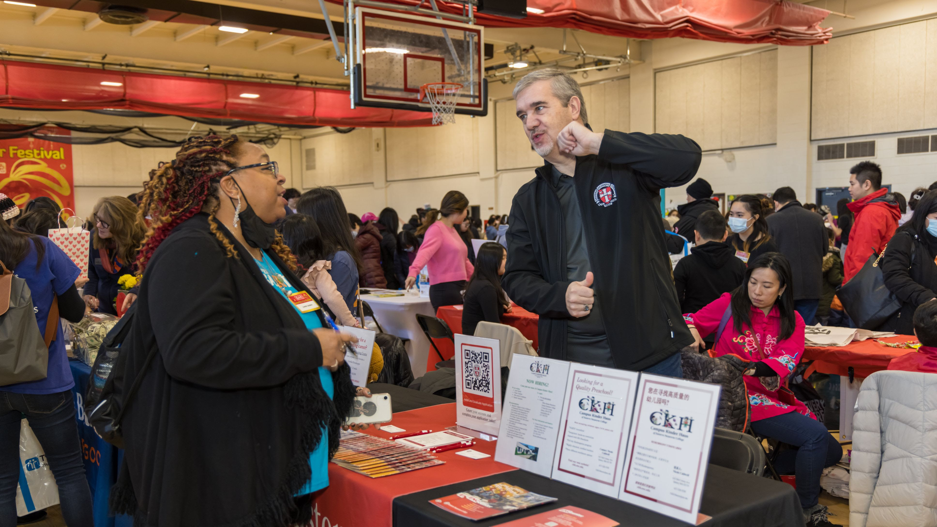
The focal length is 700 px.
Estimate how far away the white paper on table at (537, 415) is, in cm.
153.3
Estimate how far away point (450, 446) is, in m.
1.792
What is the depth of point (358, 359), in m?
2.168
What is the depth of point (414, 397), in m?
2.412
